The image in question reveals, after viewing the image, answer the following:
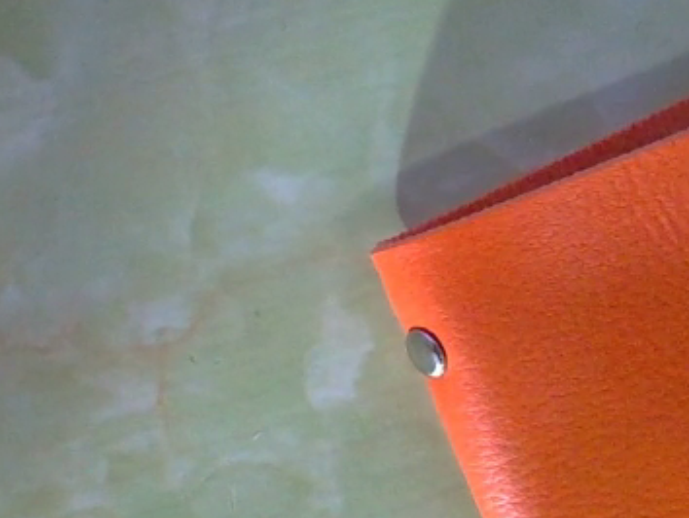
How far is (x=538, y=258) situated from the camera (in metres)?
0.091

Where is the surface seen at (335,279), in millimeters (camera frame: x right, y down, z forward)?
(-1, 3, 103)

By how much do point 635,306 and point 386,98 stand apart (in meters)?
0.041

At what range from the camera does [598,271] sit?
0.091 meters

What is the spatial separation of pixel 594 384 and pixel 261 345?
4.2 centimetres

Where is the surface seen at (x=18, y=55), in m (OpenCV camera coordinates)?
(-0.044, -0.027, 0.100)

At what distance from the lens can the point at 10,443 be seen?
0.103 metres

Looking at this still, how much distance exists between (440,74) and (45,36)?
53 millimetres

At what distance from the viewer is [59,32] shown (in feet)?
0.327

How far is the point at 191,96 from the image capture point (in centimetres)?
10.1

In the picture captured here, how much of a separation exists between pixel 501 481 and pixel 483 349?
0.017 metres

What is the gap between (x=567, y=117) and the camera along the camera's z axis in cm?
10.3

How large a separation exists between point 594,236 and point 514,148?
0.019 meters

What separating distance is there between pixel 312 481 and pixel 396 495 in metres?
0.012

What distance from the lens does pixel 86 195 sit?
0.101 metres

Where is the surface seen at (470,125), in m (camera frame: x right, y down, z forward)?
(0.017, -0.018, 0.103)

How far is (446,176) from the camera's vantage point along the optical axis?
0.103 meters

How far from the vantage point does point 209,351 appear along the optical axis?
0.103m
